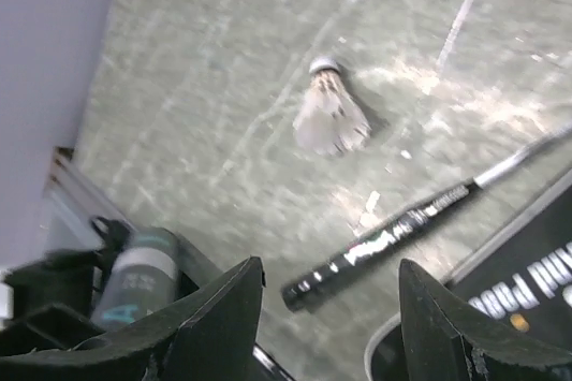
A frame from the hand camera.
- viewer distance to the shuttlecock: 37.8 cm
- viewer distance to the black racket handle: 35.5 cm
- width of the black racket handle: 2.5 cm
